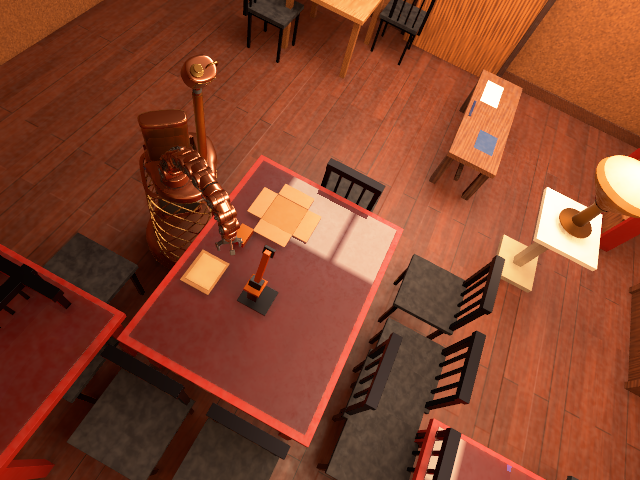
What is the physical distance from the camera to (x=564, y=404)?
10.065 ft

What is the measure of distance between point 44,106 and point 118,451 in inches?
116.78

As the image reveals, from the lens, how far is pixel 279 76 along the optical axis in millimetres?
4158

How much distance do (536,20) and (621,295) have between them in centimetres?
286.0

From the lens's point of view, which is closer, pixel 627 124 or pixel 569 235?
pixel 569 235

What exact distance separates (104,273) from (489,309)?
7.538 ft

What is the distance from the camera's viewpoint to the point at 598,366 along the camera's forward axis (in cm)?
328.3

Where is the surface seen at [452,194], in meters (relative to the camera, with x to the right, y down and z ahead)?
(1.294, -0.444, 3.859)

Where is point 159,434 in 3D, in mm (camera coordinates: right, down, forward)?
(-837, 1014, 2060)

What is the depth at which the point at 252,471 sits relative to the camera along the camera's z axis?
6.772 ft

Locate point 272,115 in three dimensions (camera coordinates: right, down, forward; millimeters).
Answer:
(-467, -1223, 3881)

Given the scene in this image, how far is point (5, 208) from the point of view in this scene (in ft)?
9.605

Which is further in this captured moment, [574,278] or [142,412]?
[574,278]

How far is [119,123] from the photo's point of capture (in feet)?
11.424

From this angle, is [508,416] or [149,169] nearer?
[149,169]

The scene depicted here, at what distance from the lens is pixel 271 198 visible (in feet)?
8.347

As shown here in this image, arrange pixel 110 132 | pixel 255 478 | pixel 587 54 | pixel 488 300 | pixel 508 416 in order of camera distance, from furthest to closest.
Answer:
pixel 587 54 > pixel 110 132 > pixel 508 416 > pixel 488 300 > pixel 255 478

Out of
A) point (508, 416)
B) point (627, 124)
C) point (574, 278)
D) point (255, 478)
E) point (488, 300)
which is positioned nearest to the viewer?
point (255, 478)

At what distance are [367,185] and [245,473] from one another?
1785 mm

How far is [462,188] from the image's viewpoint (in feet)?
12.867

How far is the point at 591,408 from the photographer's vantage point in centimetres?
309.6

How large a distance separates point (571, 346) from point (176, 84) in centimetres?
427.7

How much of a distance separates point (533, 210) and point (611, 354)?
144.8cm
